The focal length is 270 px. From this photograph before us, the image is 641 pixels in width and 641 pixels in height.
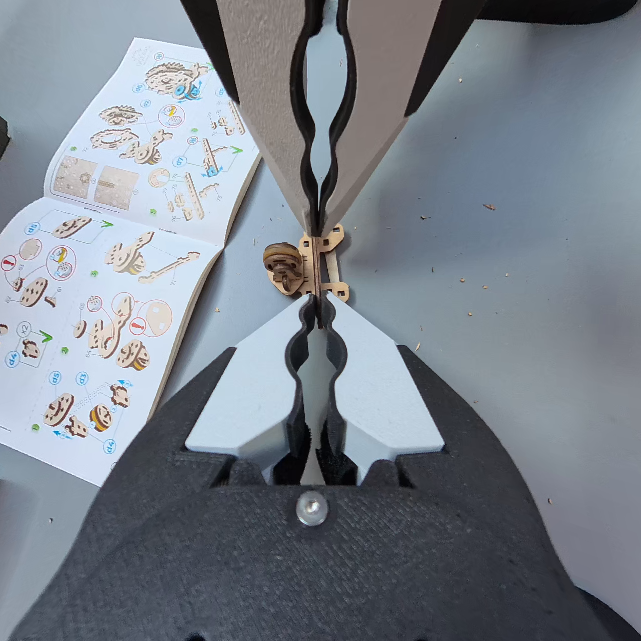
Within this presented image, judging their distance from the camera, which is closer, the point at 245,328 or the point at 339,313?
the point at 339,313

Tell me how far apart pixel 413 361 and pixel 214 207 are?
0.159 meters

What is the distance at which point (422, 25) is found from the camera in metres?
0.074

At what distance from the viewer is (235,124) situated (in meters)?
0.193

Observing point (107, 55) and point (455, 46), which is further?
point (107, 55)

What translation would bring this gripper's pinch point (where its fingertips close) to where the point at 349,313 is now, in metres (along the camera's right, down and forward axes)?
(0.013, 0.012, -0.039)

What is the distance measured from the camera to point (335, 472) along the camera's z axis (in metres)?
0.143

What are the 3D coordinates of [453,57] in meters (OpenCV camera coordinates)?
(0.097, -0.192, 0.196)

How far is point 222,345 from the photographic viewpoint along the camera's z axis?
0.532 ft

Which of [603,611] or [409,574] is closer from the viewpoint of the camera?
[409,574]

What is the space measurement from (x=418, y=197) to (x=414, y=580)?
0.186 metres

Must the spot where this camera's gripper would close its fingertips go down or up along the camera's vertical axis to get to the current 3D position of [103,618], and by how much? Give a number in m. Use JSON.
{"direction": "down", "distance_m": 0.057}

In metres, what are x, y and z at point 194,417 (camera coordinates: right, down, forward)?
(-0.033, 0.026, 0.071)

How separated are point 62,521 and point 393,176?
0.282 meters

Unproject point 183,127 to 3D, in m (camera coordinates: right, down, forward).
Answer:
(-0.099, -0.139, 0.194)

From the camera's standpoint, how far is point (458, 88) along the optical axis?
0.624 ft

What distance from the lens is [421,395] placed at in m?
0.077

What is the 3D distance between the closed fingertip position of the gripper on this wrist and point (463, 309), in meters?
0.085

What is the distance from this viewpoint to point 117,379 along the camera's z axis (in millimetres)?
156

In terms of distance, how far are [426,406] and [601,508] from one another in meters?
0.141

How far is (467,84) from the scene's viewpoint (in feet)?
0.624

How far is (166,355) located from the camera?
0.507 ft

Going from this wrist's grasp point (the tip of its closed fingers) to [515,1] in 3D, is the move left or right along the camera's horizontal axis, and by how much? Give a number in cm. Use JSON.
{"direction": "right", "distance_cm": 13.9}

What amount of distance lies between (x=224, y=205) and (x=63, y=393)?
0.486ft

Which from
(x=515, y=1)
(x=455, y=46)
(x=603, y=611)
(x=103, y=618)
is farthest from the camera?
(x=515, y=1)

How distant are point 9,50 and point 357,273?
1.149ft

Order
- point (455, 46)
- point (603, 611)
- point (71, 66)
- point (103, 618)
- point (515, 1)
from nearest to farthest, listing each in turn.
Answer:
point (103, 618) < point (455, 46) < point (603, 611) < point (515, 1) < point (71, 66)
